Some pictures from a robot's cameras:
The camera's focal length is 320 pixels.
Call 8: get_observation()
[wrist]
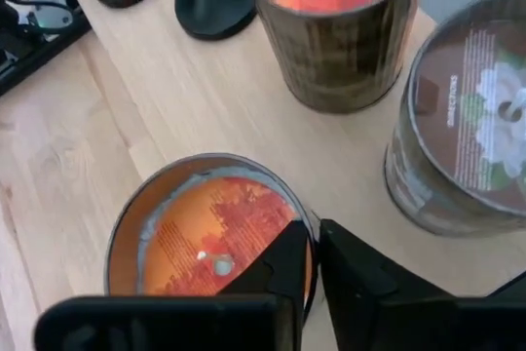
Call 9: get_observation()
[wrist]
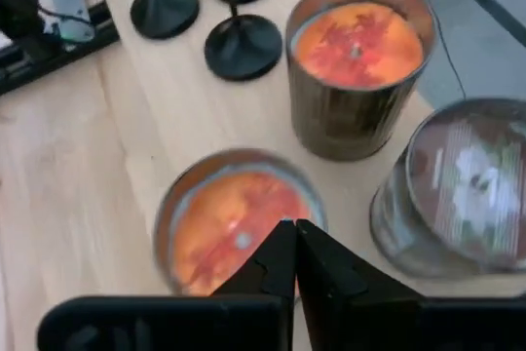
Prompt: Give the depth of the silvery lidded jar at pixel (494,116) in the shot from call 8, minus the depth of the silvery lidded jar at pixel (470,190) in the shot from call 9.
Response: -0.032 meters

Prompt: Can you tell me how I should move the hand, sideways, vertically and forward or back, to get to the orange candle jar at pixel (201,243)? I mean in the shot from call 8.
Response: left by 0.045 meters, down by 0.018 meters, forward by 0.021 meters

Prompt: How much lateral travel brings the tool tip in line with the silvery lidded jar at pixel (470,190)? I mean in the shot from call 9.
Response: right by 0.081 meters

